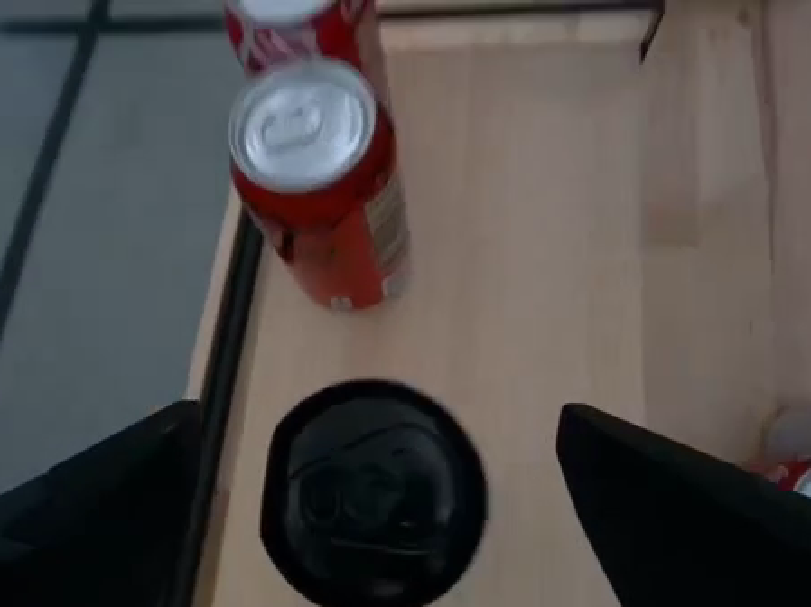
The scene depth at the Coke can seen at column 313, row 129 is 207 millimeters.
The camera sees the red can seen at column 284, row 29 at a depth of 238 millimeters.
Side to side, the width of the Coke can seen at column 313, row 129 is about 61 millimeters.
